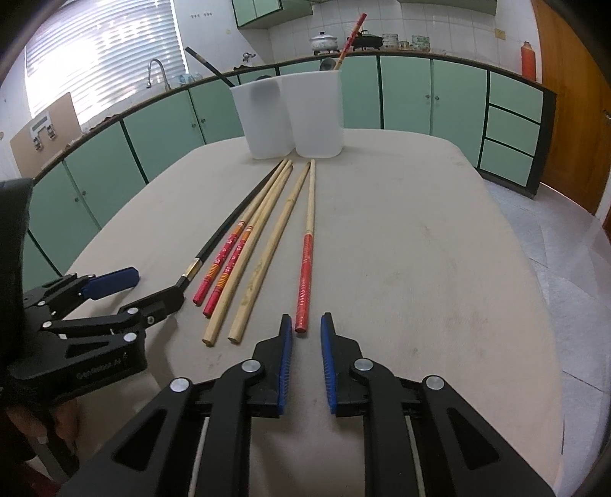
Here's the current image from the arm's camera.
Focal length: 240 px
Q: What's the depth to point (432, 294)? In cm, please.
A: about 13.1 centimetres
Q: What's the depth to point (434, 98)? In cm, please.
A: about 104.2 centimetres
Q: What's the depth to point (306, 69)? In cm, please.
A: about 142.8 centimetres
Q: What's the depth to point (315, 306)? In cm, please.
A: about 14.1 centimetres
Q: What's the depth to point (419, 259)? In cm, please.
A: about 15.3 centimetres
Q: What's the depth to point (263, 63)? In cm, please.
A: about 187.4 centimetres
